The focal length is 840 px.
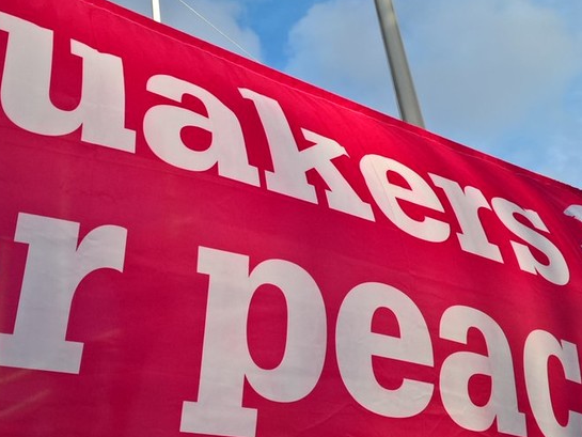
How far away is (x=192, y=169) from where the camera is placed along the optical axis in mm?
3786

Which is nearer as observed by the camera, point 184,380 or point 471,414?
point 184,380

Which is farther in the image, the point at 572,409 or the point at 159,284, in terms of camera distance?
the point at 572,409

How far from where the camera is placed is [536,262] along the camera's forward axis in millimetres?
5249

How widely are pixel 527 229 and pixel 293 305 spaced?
2.29 metres

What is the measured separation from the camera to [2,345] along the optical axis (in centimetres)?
291

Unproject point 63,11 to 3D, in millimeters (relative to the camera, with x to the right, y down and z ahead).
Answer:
(-1091, -993, 4022)

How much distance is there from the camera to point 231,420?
3.34 m

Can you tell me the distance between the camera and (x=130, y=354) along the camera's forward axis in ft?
10.5

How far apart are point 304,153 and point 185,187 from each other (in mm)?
930

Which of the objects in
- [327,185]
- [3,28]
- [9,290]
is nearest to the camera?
[9,290]

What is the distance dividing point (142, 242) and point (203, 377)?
23.6 inches

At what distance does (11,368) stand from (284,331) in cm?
121

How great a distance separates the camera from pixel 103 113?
3.67 meters

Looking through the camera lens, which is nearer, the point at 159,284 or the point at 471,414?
the point at 159,284

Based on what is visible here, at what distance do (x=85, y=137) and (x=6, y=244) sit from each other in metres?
0.67

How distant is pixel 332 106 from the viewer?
5.09 metres

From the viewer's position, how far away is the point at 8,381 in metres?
2.88

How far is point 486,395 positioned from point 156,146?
6.88ft

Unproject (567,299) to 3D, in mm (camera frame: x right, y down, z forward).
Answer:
(1703, 501, 5244)

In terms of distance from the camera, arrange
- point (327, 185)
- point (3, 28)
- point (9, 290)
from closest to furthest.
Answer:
point (9, 290), point (3, 28), point (327, 185)

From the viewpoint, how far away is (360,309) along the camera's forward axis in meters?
4.00

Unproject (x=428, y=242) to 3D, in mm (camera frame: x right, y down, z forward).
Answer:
(750, 128, 4619)
